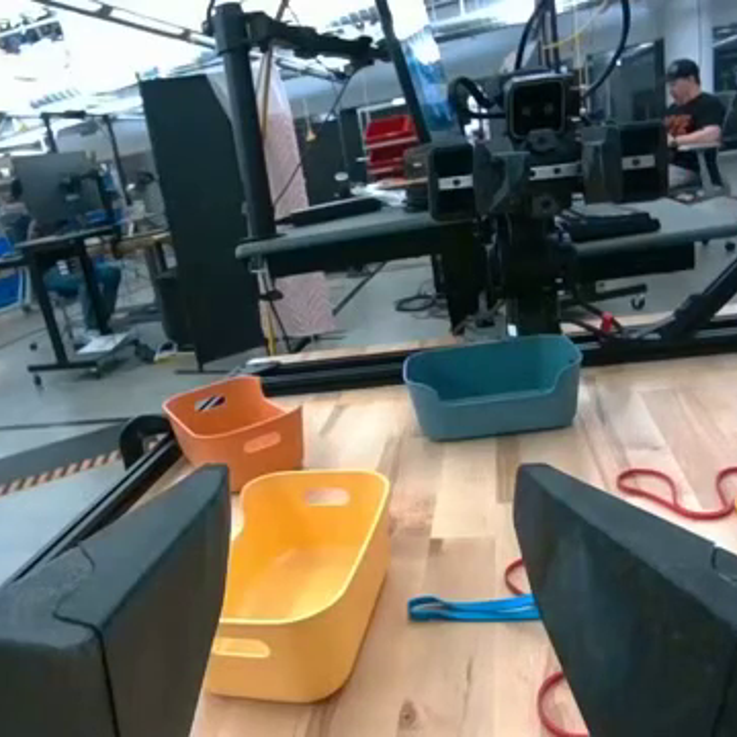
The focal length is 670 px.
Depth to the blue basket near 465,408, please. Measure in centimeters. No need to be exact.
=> ~58 centimeters
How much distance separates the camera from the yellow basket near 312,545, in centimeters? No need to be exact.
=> ~46 centimeters
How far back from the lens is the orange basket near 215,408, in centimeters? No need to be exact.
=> ~70 centimeters
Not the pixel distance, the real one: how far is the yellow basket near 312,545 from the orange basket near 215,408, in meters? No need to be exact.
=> ~0.27 meters
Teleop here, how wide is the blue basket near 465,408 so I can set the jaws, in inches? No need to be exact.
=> ~6 inches
